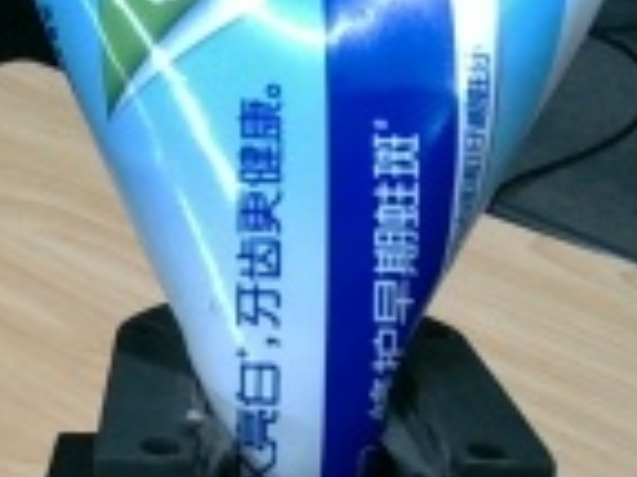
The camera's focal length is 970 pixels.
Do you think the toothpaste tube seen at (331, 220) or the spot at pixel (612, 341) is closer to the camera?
the toothpaste tube seen at (331, 220)
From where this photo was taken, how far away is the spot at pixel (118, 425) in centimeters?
roughly 8 centimeters
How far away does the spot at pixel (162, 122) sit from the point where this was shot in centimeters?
roughly 8 centimeters
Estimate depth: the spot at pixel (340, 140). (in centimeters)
roughly 8 centimeters
